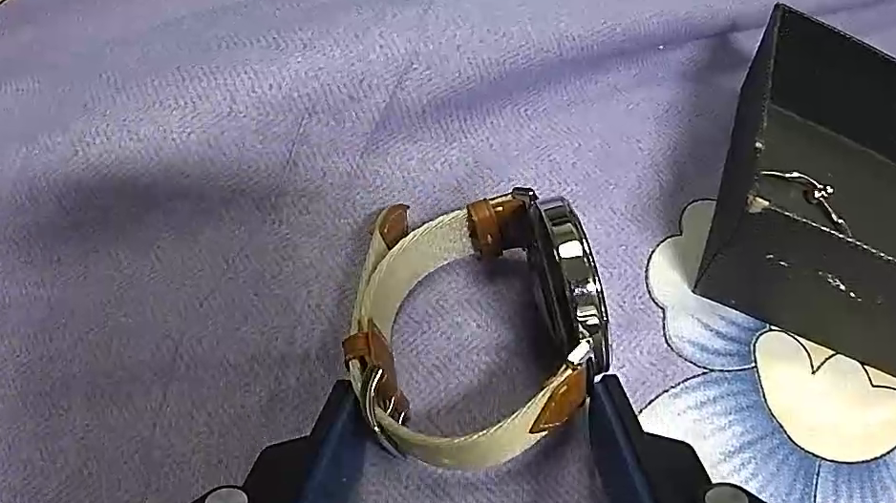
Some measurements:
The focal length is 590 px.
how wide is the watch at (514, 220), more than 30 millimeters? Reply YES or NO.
YES
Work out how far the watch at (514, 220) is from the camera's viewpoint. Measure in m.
It's about 0.139 meters away.
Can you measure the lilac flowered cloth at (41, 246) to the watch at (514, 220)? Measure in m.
approx 0.129 meters
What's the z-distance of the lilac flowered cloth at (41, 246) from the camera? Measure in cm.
12.8 centimeters, roughly.
